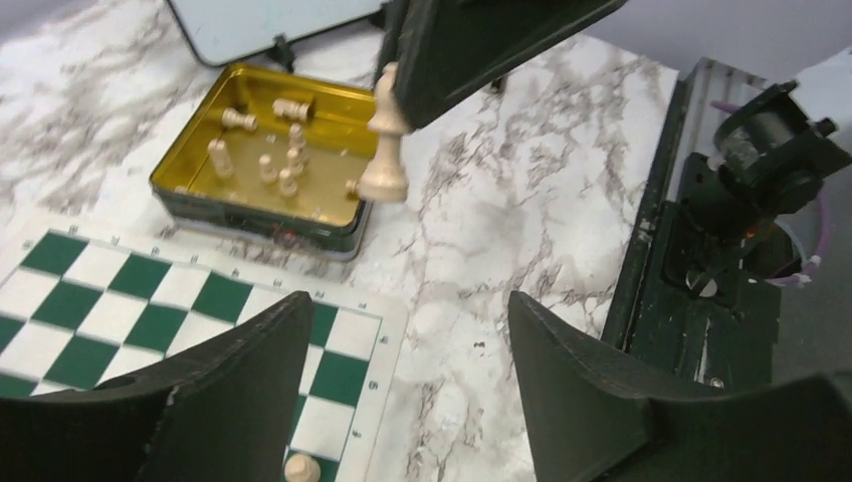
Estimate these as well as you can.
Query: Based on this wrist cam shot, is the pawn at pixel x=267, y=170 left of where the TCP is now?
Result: Yes
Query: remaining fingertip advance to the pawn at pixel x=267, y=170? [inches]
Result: Roughly 9.3 inches
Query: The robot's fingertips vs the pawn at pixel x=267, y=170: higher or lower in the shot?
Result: Lower
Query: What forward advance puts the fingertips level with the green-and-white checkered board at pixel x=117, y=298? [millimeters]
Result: Roughly 109 millimeters
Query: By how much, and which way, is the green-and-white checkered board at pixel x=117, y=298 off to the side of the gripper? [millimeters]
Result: 241 millimeters to the left
